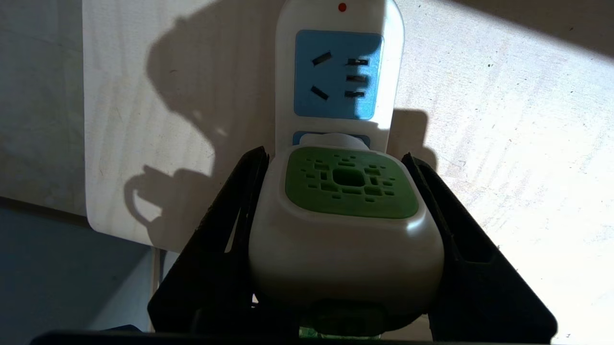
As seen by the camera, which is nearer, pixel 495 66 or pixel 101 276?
pixel 495 66

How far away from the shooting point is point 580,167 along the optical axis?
0.169 metres

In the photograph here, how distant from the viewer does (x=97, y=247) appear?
110.0 centimetres

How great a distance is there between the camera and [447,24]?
5.71 inches

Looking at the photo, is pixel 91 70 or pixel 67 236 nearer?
pixel 91 70

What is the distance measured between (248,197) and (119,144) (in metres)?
0.138

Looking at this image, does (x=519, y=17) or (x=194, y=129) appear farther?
(x=194, y=129)

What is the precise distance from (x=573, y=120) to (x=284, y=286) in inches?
6.92

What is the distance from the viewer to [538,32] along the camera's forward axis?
0.144 metres

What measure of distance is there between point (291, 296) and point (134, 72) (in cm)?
15.7

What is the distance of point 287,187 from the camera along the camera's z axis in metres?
0.083

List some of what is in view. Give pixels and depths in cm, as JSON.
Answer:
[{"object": "white power strip", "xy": [391, 73], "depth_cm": 12.1}]

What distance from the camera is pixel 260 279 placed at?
0.248 ft

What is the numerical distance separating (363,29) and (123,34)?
128mm

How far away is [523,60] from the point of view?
150 mm

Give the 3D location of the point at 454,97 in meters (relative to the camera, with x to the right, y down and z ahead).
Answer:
(0.075, -0.039, 0.161)

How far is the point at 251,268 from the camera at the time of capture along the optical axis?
0.078 meters

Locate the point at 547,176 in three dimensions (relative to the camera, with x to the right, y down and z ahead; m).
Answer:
(0.133, 0.001, 0.173)
